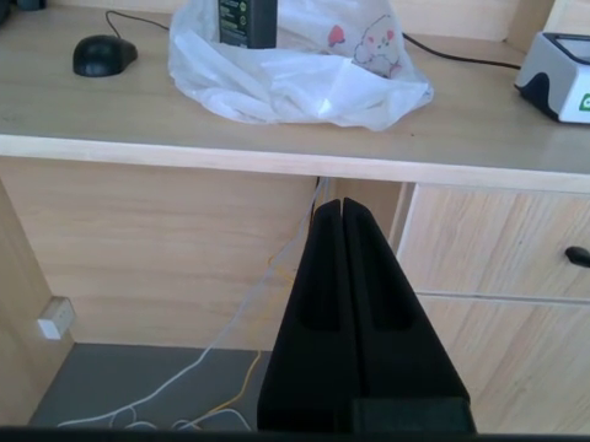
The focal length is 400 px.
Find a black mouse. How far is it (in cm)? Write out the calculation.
Position in the image: (105, 54)
Endpoints: (73, 56), (137, 56)
Apparent size = 137 − 73 = 64 px
Physical size ≈ 6.8 cm
Depth = focal length × physical size ÷ apparent size = 400 × 6.8 ÷ 64 = 42.5 cm
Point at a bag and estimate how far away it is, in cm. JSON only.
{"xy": [339, 77], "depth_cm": 28.1}
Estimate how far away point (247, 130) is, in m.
0.347
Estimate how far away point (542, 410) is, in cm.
55.0
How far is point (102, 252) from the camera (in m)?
1.017
